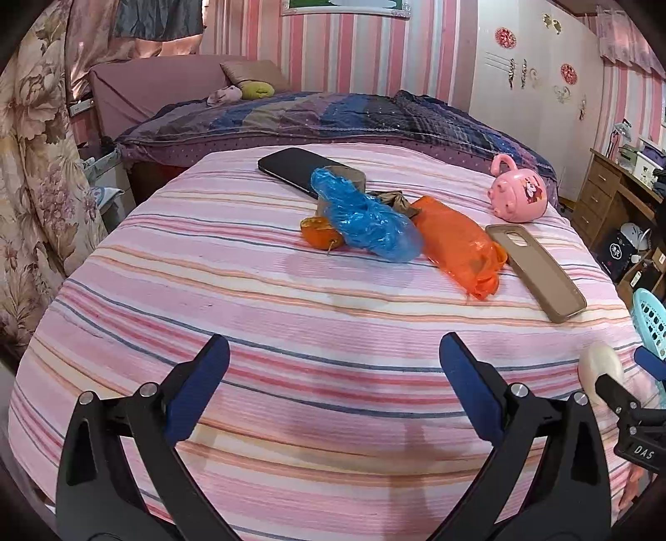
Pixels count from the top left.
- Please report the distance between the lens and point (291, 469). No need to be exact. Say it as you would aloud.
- four inches
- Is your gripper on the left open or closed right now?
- Open.
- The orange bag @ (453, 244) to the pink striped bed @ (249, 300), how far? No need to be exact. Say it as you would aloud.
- seven inches
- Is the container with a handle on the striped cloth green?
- No, it's pink.
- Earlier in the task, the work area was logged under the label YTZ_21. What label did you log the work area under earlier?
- The work area was logged under the label YTZ_21.
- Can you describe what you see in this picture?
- Two black grippers face a surface covered in striped cloth that holds crumpled plastic bags, a pink container with a handle and a few flat objects, with a bed, a white wardrobe and a wooden desk behind.
